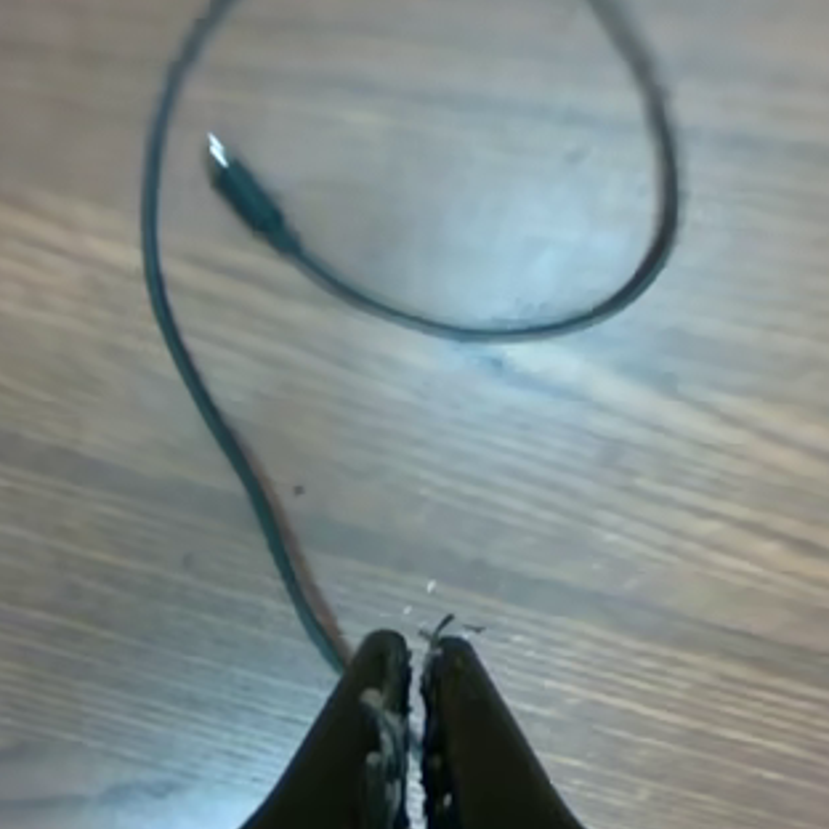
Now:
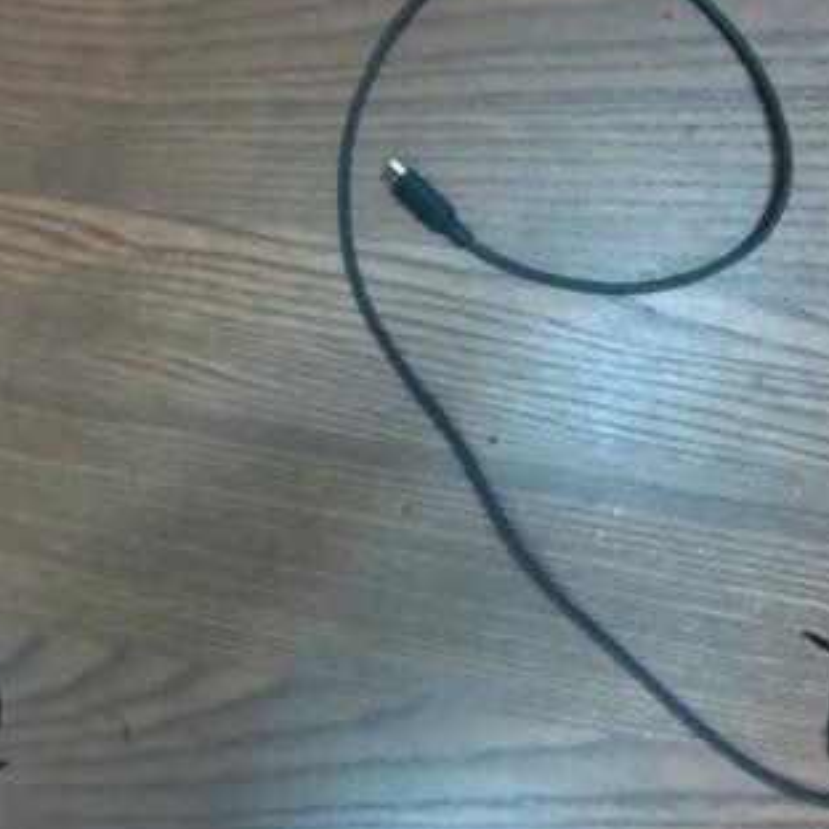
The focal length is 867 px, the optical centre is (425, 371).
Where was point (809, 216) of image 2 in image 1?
[687, 279]
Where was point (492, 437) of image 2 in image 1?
[299, 487]
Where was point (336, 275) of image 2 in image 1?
[133, 274]
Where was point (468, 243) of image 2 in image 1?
[297, 258]
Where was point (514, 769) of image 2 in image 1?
out of view
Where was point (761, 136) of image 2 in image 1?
[647, 179]
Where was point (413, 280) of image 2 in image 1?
[226, 293]
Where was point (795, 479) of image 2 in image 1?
[631, 570]
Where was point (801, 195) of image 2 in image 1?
[683, 254]
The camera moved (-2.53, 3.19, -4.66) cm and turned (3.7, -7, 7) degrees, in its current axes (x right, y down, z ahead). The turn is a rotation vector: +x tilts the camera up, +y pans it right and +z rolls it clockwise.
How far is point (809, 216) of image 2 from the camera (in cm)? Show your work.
In image 1: (687, 279)
Lens distortion: small
Without the rotation = (687, 279) rotated by (-3.7, 7, -7) degrees = (795, 293)
Parallax in y = 293 - 216 = 77 px
Pixels from centre = 293 - 371 = -78 px
Depth = (focal length * move down - pixels from centre * move ahead) / parallax = (867 * 3.19 - (-78) * (-4.66)) / 77 = (2765.73 - 363.48) / 77 = 2402.25 / 77 = 31.2 cm
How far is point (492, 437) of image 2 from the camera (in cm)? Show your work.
In image 1: (299, 487)
Lens distortion: small
Without the rotation = (299, 487) rotated by (-3.7, 7, -7) degrees = (423, 551)
Parallax in y = 551 - 437 = 114 px
Pixels from centre = 551 - 371 = 180 px
Depth = (focal length * move down - pixels from centre * move ahead) / parallax = (867 * 3.19 - 180 * (-4.66)) / 114 = (2765.73 - (-838.8)) / 114 = 3604.53 / 114 = 31.6 cm
